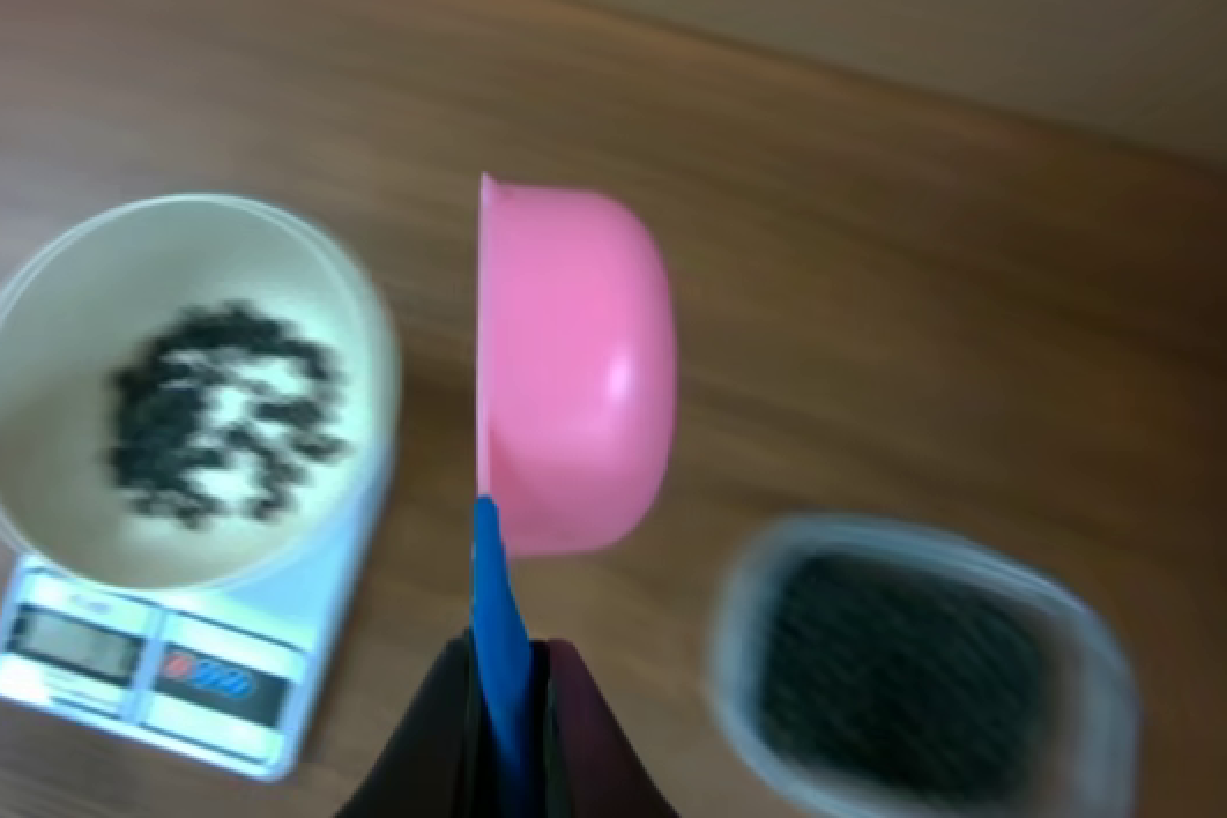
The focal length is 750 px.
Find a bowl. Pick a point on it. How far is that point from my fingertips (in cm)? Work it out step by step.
Where the fingertips would meet: pixel (510, 676), depth ≈ 9.5 cm
Bowl: pixel (1082, 770), depth ≈ 30.5 cm
Ahead = object depth - fingertip depth = 30.5 - 9.5 = 21.0 cm
Right of the fingertips ≈ 23.5 cm
Down from the fingertips ≈ 11.7 cm
Straight-line distance = √(ahead² + right² + down²) = √(21.0² + 23.5² + 11.7²) = 33.6 cm
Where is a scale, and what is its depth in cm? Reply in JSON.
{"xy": [183, 671], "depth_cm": 35.0}
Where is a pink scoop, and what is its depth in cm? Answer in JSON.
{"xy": [548, 391], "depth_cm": 10.7}
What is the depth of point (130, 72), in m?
0.456
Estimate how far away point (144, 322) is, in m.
0.359
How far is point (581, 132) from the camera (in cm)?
45.1
